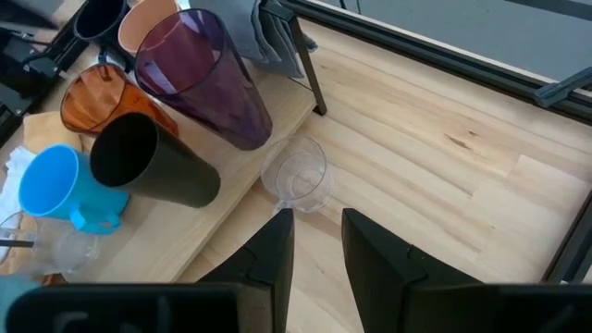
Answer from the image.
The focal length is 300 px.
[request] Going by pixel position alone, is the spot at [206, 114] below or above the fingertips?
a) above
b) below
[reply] a
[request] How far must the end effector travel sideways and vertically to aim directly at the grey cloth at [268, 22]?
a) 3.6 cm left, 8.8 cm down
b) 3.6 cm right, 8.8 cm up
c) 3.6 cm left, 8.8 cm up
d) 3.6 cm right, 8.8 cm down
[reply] c
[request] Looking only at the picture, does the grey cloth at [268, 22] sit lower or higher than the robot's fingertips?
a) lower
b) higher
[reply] b
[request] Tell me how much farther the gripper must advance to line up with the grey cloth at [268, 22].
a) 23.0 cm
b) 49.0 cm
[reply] a
